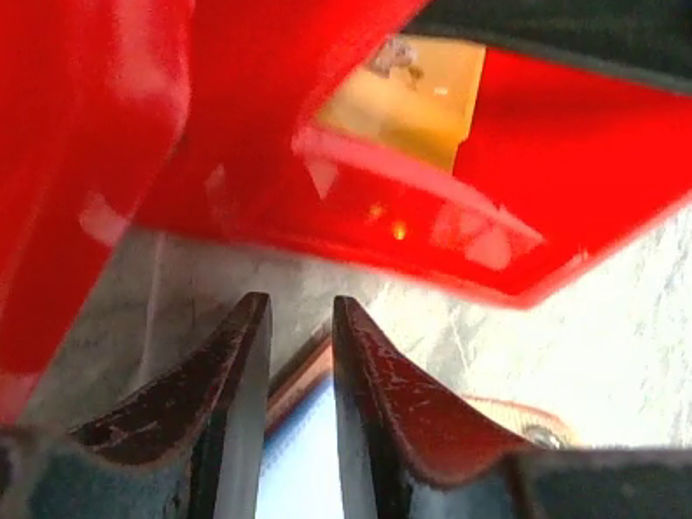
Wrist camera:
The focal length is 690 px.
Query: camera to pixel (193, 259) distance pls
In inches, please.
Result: I'd say 5.7 in.
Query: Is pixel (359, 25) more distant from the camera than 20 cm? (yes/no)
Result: no
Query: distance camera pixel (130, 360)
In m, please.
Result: The camera is 0.135 m from pixel (130, 360).
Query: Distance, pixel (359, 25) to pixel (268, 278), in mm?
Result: About 84 mm apart.
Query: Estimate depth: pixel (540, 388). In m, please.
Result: Its depth is about 0.266 m.
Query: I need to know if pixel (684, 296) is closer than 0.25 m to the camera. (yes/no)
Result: no
